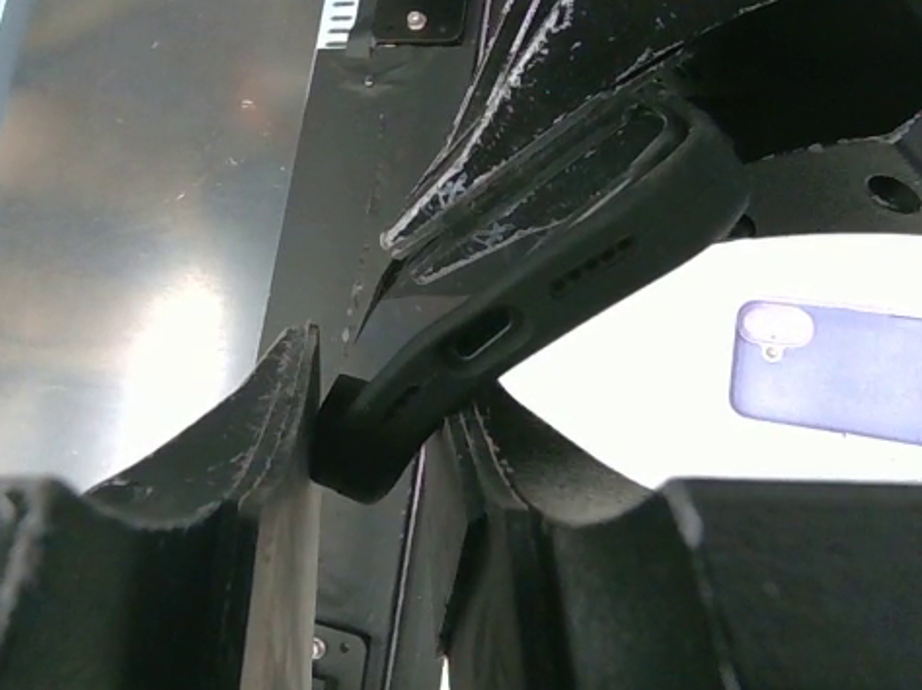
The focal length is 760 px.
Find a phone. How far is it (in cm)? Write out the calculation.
Location: (897, 379)
Edges: (864, 435), (879, 315)
Size in the image = √((879 − 864)² + (435 − 315)²) = 121 px
Real size ≈ 6.8 cm
Distance from the camera = focal length × real size ÷ size in the image = 760 × 6.8 ÷ 121 = 42.7 cm
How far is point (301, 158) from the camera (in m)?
0.566
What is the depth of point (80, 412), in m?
0.584
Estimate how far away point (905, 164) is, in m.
0.117
